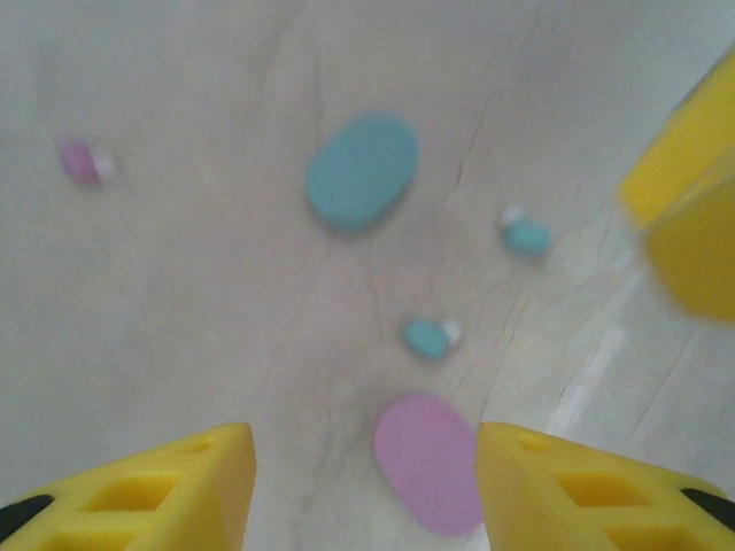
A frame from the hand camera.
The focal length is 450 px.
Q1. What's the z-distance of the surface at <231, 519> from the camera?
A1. 8.0 centimeters

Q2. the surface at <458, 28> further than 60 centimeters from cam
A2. no

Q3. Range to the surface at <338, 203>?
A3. 20.4 centimeters

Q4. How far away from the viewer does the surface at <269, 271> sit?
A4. 22.0 centimeters

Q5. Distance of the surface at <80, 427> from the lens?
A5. 20.2 centimeters

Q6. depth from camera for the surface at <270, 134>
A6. 23.4 centimeters

